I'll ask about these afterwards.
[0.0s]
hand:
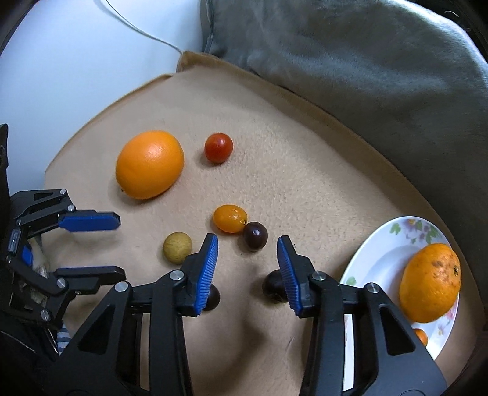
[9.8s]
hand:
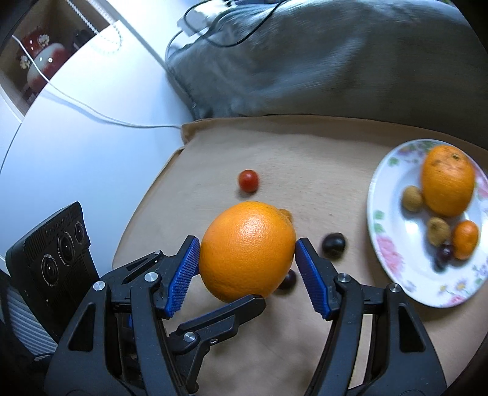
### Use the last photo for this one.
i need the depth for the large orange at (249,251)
roughly 4.0 in

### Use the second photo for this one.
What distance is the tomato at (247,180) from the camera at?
roughly 9.9 in

